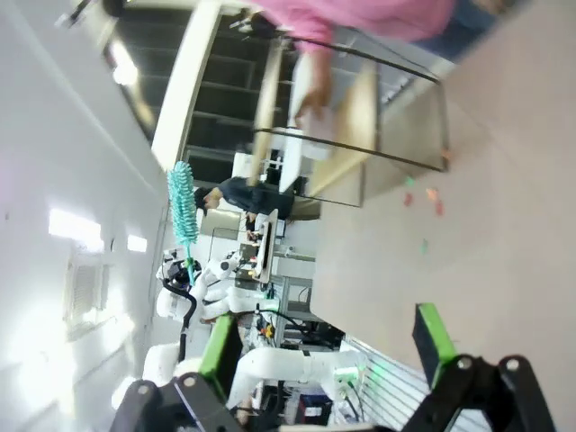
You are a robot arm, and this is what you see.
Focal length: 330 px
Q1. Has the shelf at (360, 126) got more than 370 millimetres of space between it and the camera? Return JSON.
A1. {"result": true}

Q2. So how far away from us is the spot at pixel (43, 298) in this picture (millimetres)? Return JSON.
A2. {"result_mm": 2087}

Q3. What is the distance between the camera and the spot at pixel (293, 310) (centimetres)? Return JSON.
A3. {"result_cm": 241.0}

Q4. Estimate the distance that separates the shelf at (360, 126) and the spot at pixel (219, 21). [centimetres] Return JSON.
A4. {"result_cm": 596.3}

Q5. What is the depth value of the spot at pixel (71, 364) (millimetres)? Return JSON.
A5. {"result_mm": 2525}

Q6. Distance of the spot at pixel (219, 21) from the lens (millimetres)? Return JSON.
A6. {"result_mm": 5151}

